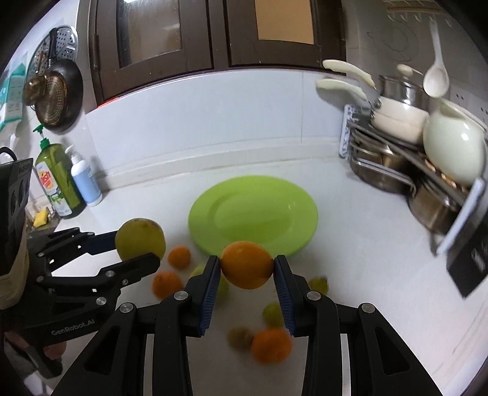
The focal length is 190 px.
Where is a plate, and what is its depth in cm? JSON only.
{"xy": [267, 210], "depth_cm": 33.9}
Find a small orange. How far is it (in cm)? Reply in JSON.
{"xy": [271, 345], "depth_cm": 14.1}
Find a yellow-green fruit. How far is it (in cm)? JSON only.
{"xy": [139, 237], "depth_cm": 13.8}
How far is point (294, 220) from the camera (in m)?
0.306
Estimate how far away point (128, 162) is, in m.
0.444
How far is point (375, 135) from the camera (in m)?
0.327
